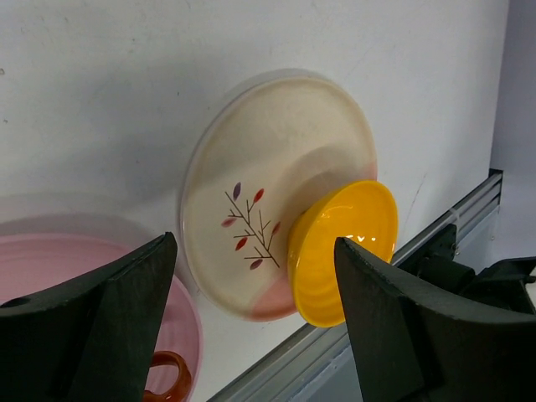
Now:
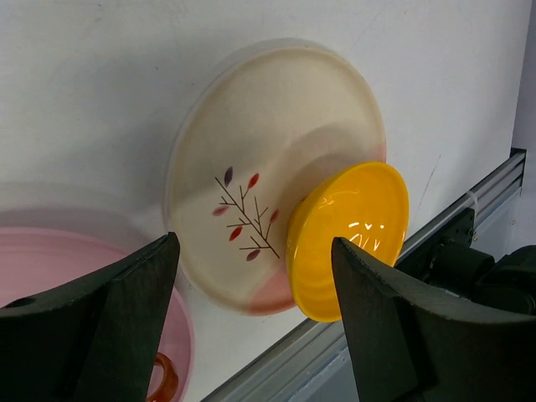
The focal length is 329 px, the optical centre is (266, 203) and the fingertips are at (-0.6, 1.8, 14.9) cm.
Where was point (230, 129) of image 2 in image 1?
[240, 149]
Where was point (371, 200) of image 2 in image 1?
[364, 215]
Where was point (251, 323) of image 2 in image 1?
[253, 329]
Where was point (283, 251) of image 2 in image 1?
[284, 261]
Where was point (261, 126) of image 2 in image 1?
[267, 146]
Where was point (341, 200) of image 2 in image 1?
[337, 214]
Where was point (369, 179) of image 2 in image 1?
[363, 195]
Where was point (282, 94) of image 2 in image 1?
[286, 118]
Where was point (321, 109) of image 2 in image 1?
[319, 132]
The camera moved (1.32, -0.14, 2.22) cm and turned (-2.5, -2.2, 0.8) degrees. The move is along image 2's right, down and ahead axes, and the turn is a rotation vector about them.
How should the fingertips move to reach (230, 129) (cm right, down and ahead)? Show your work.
In image 1: (240, 149)
Lens distortion: small
Corrected for the turn = (240, 149) rotated by (2.5, 2.2, -0.8) degrees = (252, 135)
Parallax in x = 252 - 230 = 22 px
Pixels from centre = 252 - 266 = -14 px
Depth = (focal length · move right - pixels from centre · move ahead) / parallax = (329 · 1.32 - (-14) · 2.22) / 22 = (434.28 - (-31.08)) / 22 = 465.36 / 22 = 21.2 cm
Right of the camera = (x - centre x) · depth / focal length = (230 - 266) · 21.2 / 329 = -2.3 cm
Down from the camera = (y - centre y) · depth / focal length = (129 - 203) · 21.2 / 329 = -4.8 cm
From the fingertips = (right, down, depth) - fingertips = (-2.3, -4.8, 21.2) - (-0.6, 1.8, 14.9) = (-1.7, -6.6, 6.3) cm
Would the fingertips close on that exact spot? no
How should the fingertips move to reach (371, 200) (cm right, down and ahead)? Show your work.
In image 1: (364, 215)
Lens distortion: small
Corrected for the turn = (364, 215) rotated by (2.5, 2.2, -0.8) degrees = (378, 199)
Parallax in x = 378 - 371 = 7 px, too small to triangulate
Estimated depth ≈ 26.5 cm
Right of the camera = (x - centre x) · depth / focal length = (371 - 266) · 26.5 / 329 = 8.5 cm
Down from the camera = (y - centre y) · depth / focal length = (200 - 203) · 26.5 / 329 = -0.2 cm
From the fingertips = (right, down, depth) - fingertips = (8.5, -0.2, 26.5) - (-0.6, 1.8, 14.9) = (9.1, -2.0, 11.6) cm
Would the fingertips close on that exact spot? no
